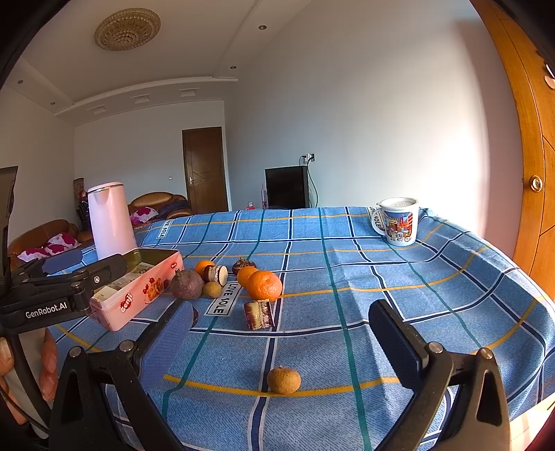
Camera-wise, the small tan fruit located at (283, 380) or the point at (246, 178), which is closer?
A) the point at (246, 178)
B) the small tan fruit located at (283, 380)
B
is the point at (146, 209) more distant from the lens than the point at (410, 352)
A) Yes
B) No
A
is the point at (244, 196) closer than 7m to the camera
A) No
B) Yes
B
Is the point at (156, 176) or the point at (277, 212) the nearer one?
A) the point at (156, 176)
B) the point at (277, 212)
B
How far off is the point at (156, 176) from the small tan fruit located at (283, 380)?
A) 4.62m
B) 6.81m
A
